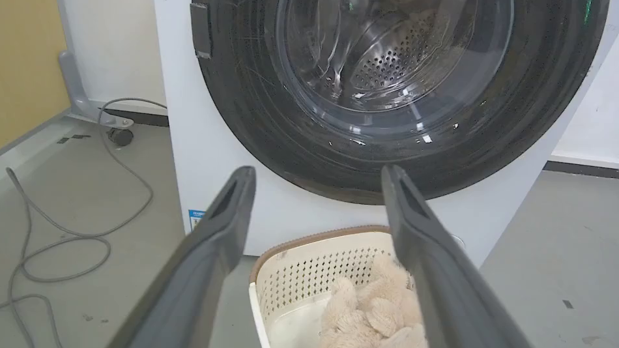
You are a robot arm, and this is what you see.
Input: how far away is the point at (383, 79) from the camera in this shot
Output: Approx. 48.0 centimetres
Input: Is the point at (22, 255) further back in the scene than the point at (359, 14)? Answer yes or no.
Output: Yes
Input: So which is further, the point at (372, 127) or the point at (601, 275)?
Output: The point at (601, 275)
